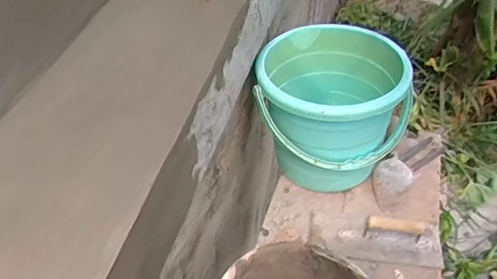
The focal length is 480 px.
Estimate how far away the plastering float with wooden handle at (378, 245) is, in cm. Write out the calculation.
Opposite edges: (327, 240), (442, 253)
Actual size ≈ 22.9 cm
Size in pixels = √((442 - 327)² + (253 - 240)²) = 116 px
Depth = focal length × actual size / size in pixels = 480 × 22.9 / 116 = 94.8 cm
